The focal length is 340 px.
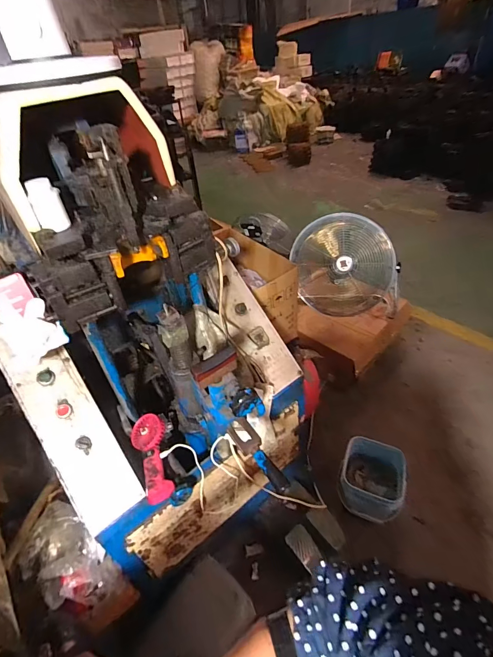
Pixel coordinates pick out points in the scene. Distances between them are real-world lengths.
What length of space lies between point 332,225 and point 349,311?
447 mm

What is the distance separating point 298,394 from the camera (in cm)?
107.8

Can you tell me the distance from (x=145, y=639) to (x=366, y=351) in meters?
1.342

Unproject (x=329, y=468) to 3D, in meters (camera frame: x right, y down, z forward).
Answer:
(0.396, 0.647, 1.663)

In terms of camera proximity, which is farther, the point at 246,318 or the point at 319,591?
the point at 246,318

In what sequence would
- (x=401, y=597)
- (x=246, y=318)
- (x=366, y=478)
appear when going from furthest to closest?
(x=366, y=478)
(x=246, y=318)
(x=401, y=597)

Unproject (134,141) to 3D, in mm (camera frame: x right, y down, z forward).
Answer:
(-275, -464, 793)

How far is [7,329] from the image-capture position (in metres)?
0.648

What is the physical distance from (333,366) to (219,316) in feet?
3.189

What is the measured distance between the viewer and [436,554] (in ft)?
4.395

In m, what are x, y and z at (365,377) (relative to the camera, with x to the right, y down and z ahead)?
(0.577, 0.227, 1.657)

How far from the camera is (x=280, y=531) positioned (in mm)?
1274

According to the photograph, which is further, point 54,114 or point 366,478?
point 366,478

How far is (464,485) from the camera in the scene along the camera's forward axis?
1591mm

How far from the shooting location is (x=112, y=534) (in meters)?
0.811

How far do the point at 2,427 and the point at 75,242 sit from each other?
1.036m

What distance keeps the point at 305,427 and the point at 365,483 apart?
13.52 inches

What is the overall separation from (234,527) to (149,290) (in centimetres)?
96.1

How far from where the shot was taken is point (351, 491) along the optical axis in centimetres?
130.3

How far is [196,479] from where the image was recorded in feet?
3.076

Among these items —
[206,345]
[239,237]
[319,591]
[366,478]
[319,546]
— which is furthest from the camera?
[239,237]

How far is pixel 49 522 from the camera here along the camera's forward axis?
93.1 centimetres
